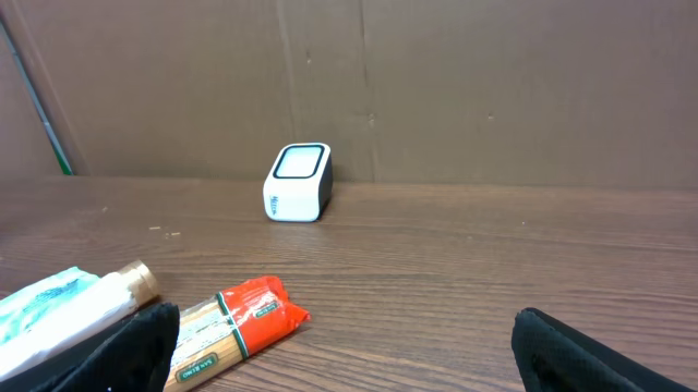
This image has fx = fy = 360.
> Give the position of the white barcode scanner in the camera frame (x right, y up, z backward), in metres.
(-0.070, 0.023, -0.538)
